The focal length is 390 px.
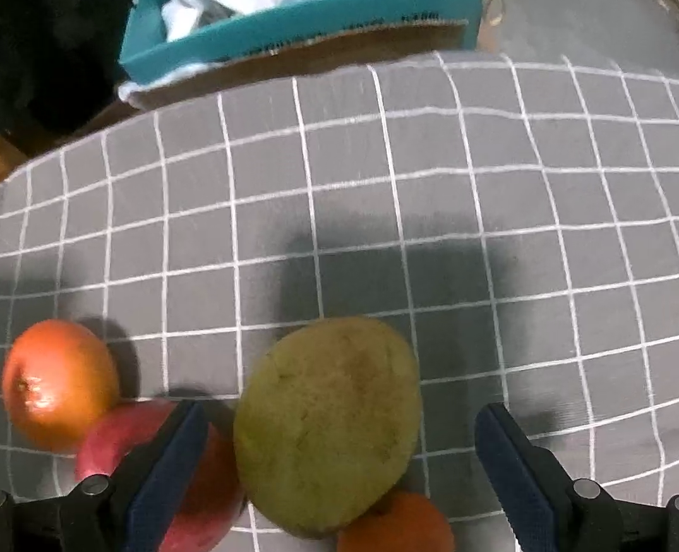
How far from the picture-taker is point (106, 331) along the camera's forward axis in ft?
0.610

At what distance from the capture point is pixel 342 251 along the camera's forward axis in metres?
0.184

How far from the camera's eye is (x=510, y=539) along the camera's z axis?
133mm

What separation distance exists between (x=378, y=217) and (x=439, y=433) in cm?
10.3

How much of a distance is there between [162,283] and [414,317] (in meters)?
0.129

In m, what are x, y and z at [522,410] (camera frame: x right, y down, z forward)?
(0.082, 0.059, 0.153)

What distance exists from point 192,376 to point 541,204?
0.630ft

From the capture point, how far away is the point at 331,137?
18.6 cm

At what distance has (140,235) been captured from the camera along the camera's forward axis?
0.650 ft

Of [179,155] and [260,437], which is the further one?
[179,155]

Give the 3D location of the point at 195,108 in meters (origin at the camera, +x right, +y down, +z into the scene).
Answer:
(-0.079, -0.093, 0.191)

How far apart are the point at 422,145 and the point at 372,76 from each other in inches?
1.75

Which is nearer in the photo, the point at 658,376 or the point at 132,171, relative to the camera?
the point at 658,376

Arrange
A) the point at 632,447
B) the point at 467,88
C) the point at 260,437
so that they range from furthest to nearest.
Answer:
1. the point at 467,88
2. the point at 632,447
3. the point at 260,437

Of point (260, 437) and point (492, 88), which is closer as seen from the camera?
point (260, 437)

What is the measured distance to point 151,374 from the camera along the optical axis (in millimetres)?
178

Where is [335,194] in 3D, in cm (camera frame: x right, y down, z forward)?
(-0.2, -4.0, 18.8)

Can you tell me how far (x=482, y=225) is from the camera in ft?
0.580

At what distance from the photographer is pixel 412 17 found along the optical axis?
29.8 cm

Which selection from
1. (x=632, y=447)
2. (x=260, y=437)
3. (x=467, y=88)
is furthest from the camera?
(x=467, y=88)

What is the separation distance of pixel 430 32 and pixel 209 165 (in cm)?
26.5

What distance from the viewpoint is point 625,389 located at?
14.5 cm

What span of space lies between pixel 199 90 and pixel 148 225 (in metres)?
0.208
